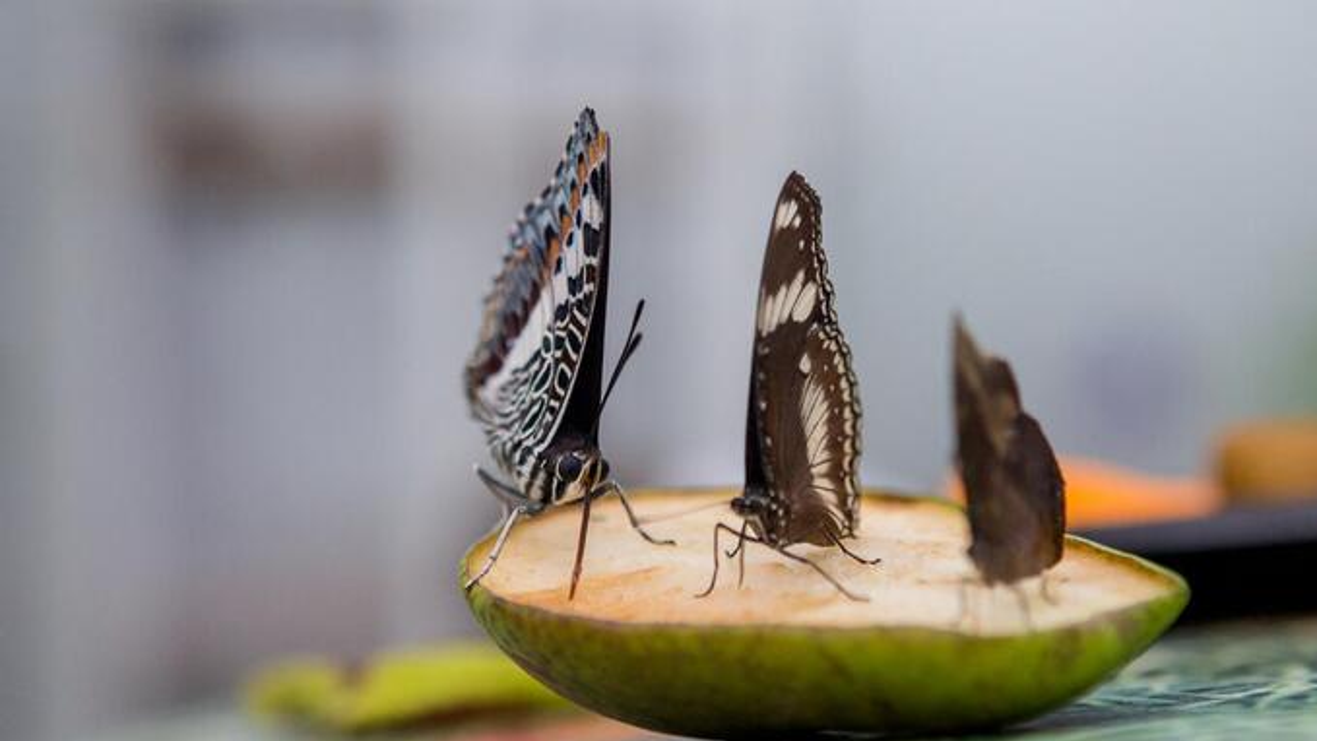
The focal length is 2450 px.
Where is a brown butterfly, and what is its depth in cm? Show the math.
Location: (798, 402)
Endpoints: (798, 173), (798, 561)
Size in the image = 561 - 173 = 388 px
True size: about 5.3 cm
Distance = focal length * true size / size in the image = 2450 * 5.3 / 388 = 33.5 cm
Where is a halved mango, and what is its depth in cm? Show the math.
Location: (811, 625)
Endpoints: (474, 608), (1160, 631)
Size in the image = sqrt((1160 - 474)^2 + (631 - 608)^2) = 686 px
True size: about 8.8 cm
Distance = focal length * true size / size in the image = 2450 * 8.8 / 686 = 31.4 cm
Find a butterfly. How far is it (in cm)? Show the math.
Location: (549, 350)
Endpoints: (569, 594), (584, 109)
Size in the image = sqrt((584 - 569)^2 + (594 - 109)^2) = 485 px
True size: about 7.1 cm
Distance = focal length * true size / size in the image = 2450 * 7.1 / 485 = 35.9 cm
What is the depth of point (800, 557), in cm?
33.5
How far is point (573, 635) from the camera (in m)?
0.315
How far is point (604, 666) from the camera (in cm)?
31.5
